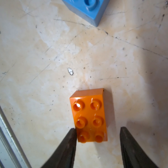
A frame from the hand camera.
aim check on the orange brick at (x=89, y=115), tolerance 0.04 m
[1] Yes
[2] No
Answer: [1] Yes
